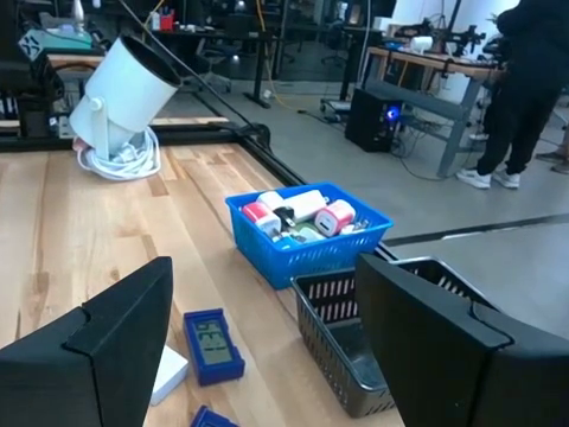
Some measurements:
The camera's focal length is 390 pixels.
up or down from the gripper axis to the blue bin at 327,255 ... down
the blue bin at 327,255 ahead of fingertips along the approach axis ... 247 millimetres
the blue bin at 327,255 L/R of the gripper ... right
